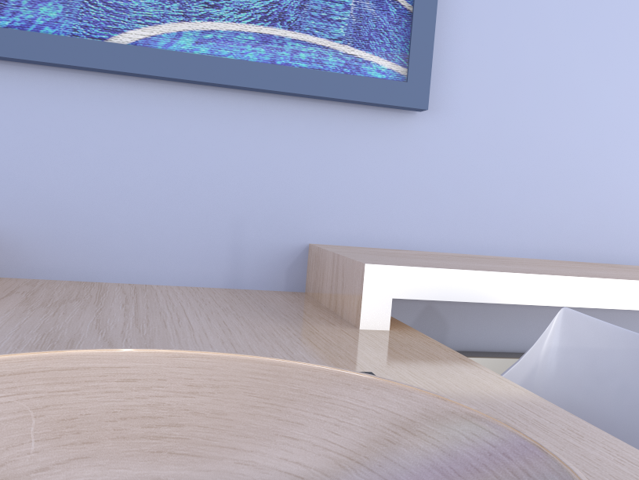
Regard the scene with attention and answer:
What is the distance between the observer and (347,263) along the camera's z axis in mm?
1390

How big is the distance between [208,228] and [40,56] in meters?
0.52

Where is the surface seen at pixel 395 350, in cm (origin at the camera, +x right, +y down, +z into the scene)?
(12, 18, 113)

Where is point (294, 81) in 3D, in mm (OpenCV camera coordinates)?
(-58, -369, 1614)

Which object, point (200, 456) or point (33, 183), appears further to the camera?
point (33, 183)

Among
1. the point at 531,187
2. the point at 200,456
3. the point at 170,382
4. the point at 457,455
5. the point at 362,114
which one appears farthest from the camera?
the point at 531,187

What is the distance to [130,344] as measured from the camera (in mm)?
1017

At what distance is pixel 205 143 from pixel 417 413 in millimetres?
1209

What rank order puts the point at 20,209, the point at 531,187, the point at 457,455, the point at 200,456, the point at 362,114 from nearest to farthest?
1. the point at 457,455
2. the point at 200,456
3. the point at 20,209
4. the point at 362,114
5. the point at 531,187

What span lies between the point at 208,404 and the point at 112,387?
81 millimetres

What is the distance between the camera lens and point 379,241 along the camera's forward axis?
177 cm

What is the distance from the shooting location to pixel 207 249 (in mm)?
1668

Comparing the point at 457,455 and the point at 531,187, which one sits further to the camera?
the point at 531,187

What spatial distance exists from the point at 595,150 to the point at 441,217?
0.49m

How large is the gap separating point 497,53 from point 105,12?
0.98 metres

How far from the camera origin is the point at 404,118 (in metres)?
1.76

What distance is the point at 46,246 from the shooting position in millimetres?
1581

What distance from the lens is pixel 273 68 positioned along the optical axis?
1.60 m

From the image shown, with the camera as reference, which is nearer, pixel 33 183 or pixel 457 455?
pixel 457 455

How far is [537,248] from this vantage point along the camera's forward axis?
1.88 m

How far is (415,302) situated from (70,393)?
1.32 metres

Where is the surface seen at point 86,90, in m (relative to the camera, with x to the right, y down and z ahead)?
(-0.53, -0.34, 1.58)

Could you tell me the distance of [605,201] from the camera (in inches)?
75.5
